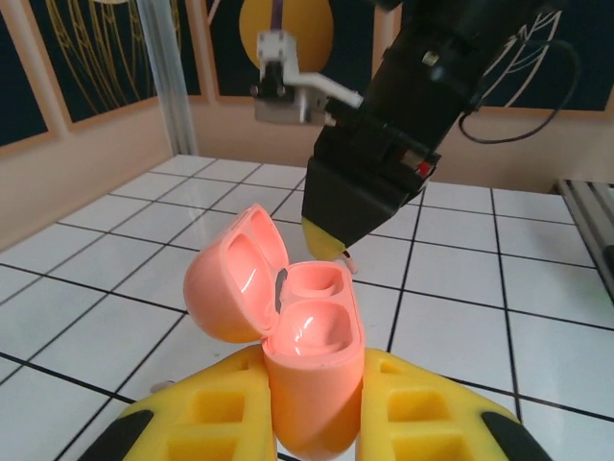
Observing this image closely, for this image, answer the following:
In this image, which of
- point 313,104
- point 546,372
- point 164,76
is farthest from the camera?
point 164,76

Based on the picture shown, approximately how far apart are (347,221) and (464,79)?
0.330ft

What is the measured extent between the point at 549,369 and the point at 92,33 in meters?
0.761

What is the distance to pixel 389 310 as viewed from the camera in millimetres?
372

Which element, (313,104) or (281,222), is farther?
(281,222)

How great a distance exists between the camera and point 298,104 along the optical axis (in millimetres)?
245

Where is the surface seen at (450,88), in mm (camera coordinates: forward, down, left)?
(204, -78, -79)

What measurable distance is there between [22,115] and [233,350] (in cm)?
46.8

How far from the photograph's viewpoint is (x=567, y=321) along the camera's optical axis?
1.157 feet

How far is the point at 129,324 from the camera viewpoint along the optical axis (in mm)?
369

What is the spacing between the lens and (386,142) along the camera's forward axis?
19.7 centimetres

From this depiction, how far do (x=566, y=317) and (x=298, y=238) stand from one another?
29.9cm

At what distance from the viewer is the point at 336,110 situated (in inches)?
8.06

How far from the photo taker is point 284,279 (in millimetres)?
98

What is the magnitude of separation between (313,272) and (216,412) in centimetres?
4.5

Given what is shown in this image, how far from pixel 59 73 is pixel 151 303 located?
417 mm

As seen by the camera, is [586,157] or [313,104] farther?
[586,157]

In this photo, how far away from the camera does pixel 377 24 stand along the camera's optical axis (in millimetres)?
606

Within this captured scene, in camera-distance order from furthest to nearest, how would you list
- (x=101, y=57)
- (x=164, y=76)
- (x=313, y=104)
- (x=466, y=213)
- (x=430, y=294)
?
(x=164, y=76), (x=101, y=57), (x=466, y=213), (x=430, y=294), (x=313, y=104)

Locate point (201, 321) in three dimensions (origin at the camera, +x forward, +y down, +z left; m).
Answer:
(0.074, 0.017, 0.020)

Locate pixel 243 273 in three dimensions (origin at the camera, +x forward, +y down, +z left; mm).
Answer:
(82, 9, 13)

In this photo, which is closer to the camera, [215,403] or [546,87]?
[215,403]

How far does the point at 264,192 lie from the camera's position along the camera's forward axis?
61.3 cm
